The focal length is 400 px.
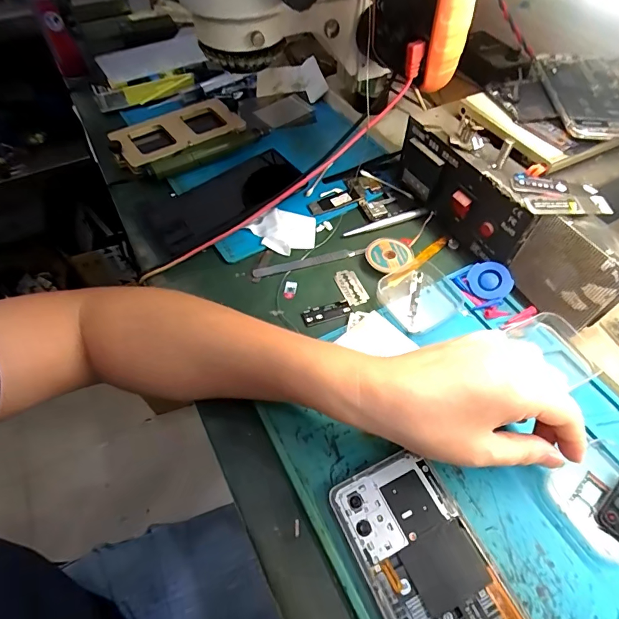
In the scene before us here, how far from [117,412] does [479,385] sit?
107.7 centimetres

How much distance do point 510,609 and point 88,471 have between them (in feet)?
3.580

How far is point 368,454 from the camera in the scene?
0.944 ft

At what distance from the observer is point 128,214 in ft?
1.431

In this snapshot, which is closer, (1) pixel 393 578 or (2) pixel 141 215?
(1) pixel 393 578

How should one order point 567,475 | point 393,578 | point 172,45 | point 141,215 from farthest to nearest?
1. point 172,45
2. point 141,215
3. point 567,475
4. point 393,578

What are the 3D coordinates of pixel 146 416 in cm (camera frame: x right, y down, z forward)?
(-43.9, 28.8, 107.9)

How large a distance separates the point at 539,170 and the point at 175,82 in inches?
19.27

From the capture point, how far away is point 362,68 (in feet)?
1.496

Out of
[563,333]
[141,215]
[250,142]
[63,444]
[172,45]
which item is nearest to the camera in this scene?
[563,333]

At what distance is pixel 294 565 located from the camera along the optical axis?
252mm

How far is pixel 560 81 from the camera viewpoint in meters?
0.360

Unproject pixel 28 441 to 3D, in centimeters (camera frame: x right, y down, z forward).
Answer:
(-73.9, 34.6, 105.3)

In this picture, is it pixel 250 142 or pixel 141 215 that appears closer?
pixel 141 215

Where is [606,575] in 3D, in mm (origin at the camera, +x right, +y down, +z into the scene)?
(183, 163, 246)

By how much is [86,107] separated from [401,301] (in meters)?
0.525

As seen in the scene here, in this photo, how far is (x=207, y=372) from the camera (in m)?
0.272

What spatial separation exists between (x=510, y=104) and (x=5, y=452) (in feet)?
4.287

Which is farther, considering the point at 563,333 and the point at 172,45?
the point at 172,45

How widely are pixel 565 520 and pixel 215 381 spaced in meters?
0.250

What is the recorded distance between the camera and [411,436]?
0.758 feet

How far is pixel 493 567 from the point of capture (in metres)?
0.242

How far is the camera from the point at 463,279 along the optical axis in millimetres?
376
